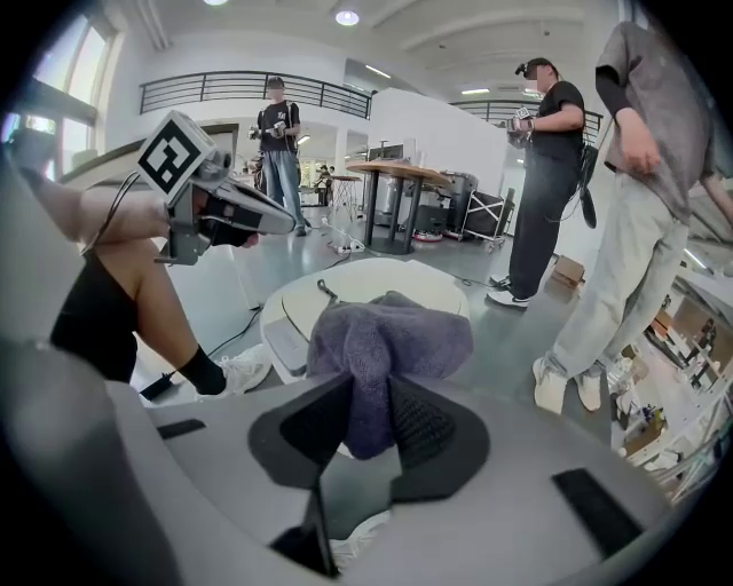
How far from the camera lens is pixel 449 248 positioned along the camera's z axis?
6.578 feet

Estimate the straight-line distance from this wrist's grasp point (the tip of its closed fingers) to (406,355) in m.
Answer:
0.033

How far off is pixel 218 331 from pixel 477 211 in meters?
2.943

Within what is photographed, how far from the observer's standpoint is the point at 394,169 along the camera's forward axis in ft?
3.873

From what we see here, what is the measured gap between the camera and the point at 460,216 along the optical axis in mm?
2321

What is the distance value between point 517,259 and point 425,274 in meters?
1.066

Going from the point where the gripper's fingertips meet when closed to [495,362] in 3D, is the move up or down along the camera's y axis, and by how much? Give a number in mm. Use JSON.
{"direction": "down", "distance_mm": 270}

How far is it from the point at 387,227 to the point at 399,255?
1.297 metres

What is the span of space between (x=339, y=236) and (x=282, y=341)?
77.21 inches

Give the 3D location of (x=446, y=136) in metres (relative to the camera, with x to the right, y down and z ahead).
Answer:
(1.554, -3.019, 2.609)

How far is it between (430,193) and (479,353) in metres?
1.881

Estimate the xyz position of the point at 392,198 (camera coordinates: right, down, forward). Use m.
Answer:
(0.363, -1.350, 2.428)

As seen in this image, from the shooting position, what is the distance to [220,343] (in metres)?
0.544

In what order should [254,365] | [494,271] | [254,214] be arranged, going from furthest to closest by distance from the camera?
[494,271], [254,365], [254,214]

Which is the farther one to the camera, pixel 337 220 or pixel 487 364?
pixel 337 220

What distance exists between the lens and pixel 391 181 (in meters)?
2.290

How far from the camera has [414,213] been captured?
149.5cm

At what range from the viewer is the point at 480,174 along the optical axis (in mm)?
2435

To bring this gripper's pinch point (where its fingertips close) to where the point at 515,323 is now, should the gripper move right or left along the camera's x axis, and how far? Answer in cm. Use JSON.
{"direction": "right", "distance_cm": 90.1}

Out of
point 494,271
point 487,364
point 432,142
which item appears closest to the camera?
point 487,364

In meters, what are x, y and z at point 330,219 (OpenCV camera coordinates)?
(-0.670, -1.211, 2.890)

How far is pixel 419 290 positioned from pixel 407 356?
5.83 inches

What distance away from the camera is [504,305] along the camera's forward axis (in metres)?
1.009

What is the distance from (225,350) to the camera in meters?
0.525

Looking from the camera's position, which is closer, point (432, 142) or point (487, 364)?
point (487, 364)

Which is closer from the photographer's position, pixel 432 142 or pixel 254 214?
pixel 254 214

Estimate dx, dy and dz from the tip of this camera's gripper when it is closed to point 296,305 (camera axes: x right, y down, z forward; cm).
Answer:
(-7.3, -3.4, 7.6)
